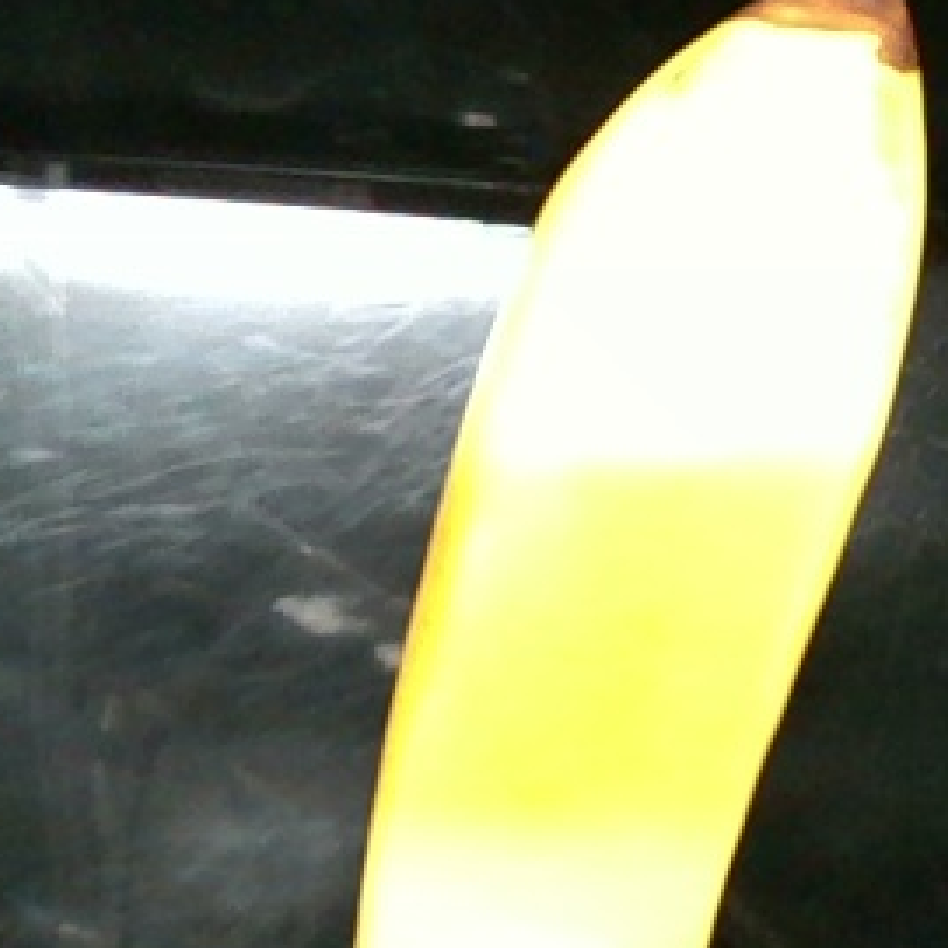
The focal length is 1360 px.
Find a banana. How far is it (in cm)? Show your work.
Pixel: (676, 411)
Edge pixels: (416, 598), (785, 695)
Size in pixels = sqrt((785 - 416)^2 + (695 - 598)^2) = 382 px
Actual size ≈ 3.2 cm
Distance from the camera = focal length * actual size / size in pixels = 1360 * 3.2 / 382 = 11.4 cm
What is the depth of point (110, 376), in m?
0.211
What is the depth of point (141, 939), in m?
0.222
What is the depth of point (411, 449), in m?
0.215
